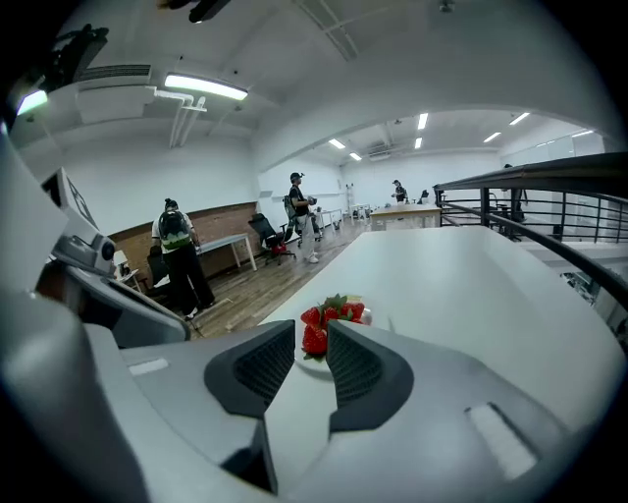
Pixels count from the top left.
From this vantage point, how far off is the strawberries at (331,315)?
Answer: About 18 centimetres
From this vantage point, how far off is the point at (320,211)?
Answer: About 520 centimetres
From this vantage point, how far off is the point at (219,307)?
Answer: About 172 centimetres
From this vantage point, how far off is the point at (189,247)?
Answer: About 159 centimetres
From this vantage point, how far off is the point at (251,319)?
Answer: About 143 centimetres
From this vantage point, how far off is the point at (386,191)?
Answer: About 586 centimetres
